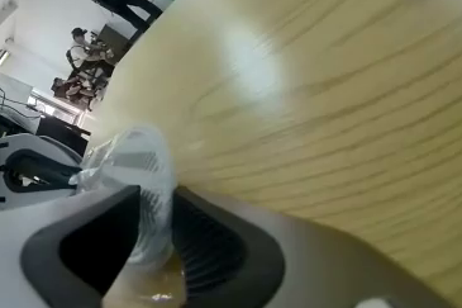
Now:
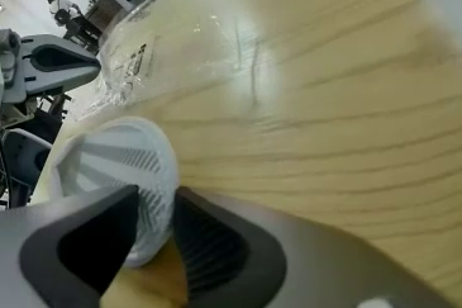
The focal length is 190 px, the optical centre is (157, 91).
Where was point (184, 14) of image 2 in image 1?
[186, 24]
